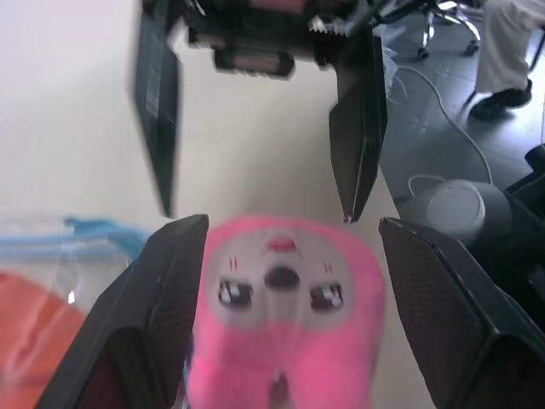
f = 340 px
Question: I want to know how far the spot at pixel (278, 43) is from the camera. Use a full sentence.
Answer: The photo places the spot at pixel (278, 43) at a depth of 13.4cm.

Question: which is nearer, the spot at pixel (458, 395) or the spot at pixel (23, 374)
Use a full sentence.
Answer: Between the spot at pixel (458, 395) and the spot at pixel (23, 374), the one closer to the camera is the spot at pixel (458, 395).

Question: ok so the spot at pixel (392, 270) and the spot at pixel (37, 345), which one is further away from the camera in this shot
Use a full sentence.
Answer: When the spot at pixel (392, 270) and the spot at pixel (37, 345) are compared by camera distance, the farther is the spot at pixel (37, 345).

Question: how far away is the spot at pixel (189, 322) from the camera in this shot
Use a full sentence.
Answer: The spot at pixel (189, 322) lies at roughly 7.8cm from the camera.

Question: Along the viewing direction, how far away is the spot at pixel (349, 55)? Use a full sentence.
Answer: The spot at pixel (349, 55) is at a depth of 13.5cm.

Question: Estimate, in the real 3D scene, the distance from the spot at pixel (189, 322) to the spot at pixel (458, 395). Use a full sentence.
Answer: As the crow flies, the spot at pixel (189, 322) to the spot at pixel (458, 395) is 5.8cm.

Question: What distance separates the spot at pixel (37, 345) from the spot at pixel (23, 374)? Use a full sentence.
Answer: Taking depth into account, the spot at pixel (37, 345) and the spot at pixel (23, 374) are 1.3cm apart.

